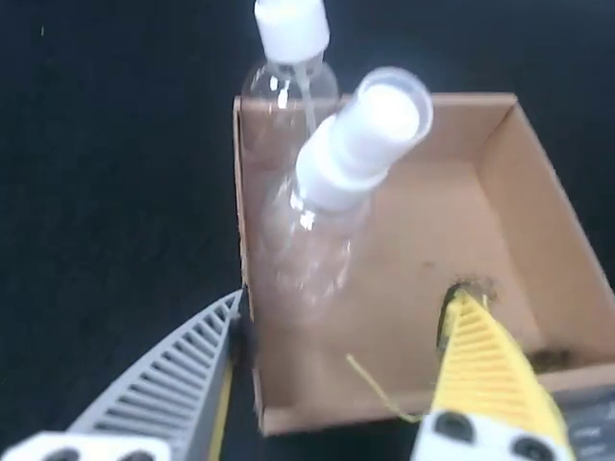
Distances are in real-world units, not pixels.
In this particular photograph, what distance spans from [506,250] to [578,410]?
0.317 feet

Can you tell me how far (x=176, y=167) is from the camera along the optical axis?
31.9 cm

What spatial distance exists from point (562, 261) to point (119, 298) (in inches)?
9.77

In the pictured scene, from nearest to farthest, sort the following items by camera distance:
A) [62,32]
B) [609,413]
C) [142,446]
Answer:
[142,446], [609,413], [62,32]

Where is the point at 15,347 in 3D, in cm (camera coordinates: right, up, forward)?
(-16.0, -6.2, 23.9)

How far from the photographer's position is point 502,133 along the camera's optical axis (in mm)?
277

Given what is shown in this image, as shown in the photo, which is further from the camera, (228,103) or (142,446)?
(228,103)

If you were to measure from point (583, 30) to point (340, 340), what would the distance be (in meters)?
0.415

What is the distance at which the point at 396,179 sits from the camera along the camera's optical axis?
0.301 meters

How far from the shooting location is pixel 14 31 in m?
0.428

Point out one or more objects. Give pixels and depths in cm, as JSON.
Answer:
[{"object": "cardboard box", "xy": [500, 222], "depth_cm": 28.0}]

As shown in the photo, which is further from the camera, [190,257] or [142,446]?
[190,257]

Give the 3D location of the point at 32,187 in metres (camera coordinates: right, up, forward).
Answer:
(-0.194, 0.033, 0.308)

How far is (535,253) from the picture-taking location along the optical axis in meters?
0.250

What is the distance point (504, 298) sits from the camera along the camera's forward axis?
0.253m

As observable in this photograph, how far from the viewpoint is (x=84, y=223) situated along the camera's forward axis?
0.948 feet

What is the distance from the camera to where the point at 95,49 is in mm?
409

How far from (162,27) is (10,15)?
0.542 ft
